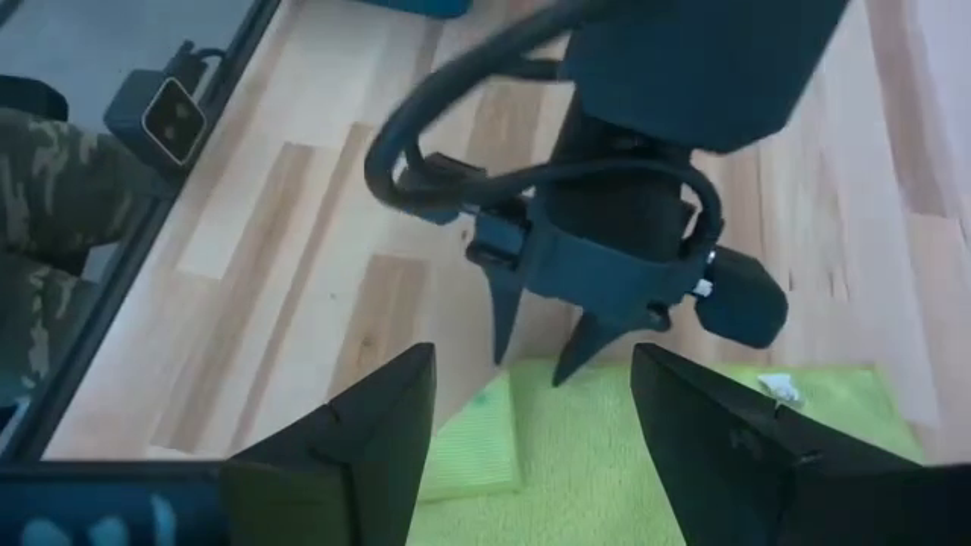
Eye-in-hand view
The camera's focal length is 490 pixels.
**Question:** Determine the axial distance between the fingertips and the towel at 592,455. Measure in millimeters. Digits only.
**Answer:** 124

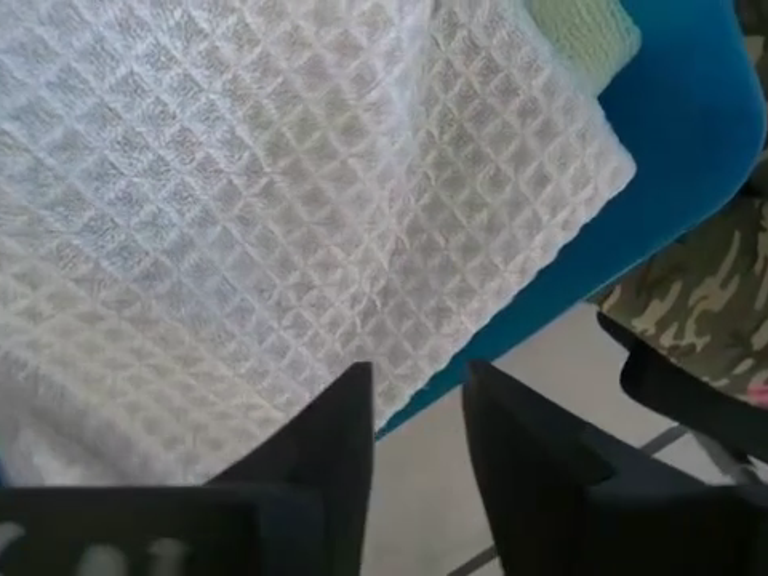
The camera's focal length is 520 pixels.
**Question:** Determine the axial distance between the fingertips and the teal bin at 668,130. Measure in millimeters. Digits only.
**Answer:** 43

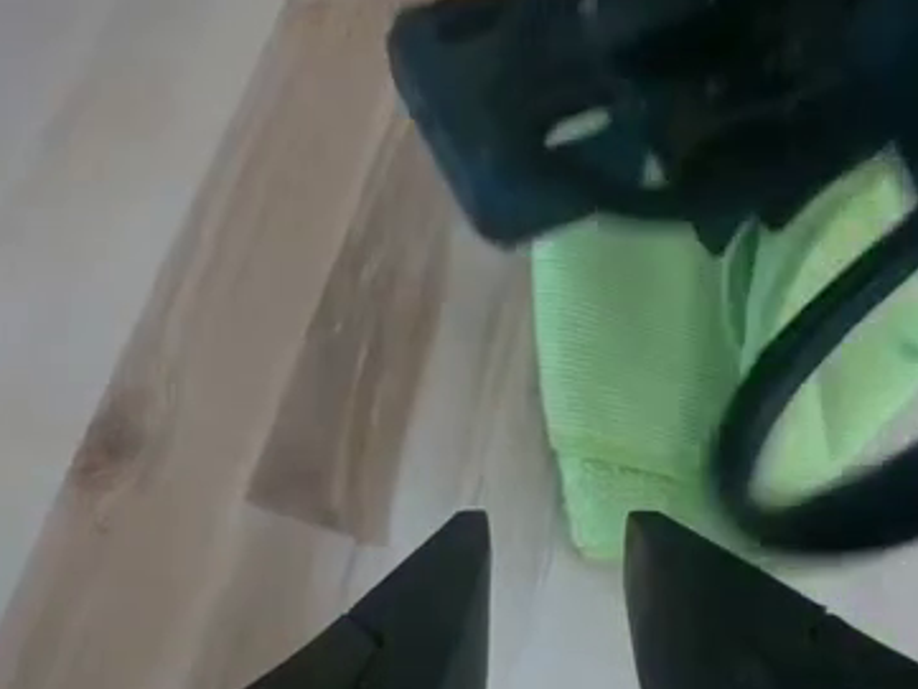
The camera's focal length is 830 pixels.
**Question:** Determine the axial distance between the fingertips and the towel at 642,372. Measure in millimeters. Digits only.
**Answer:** 147

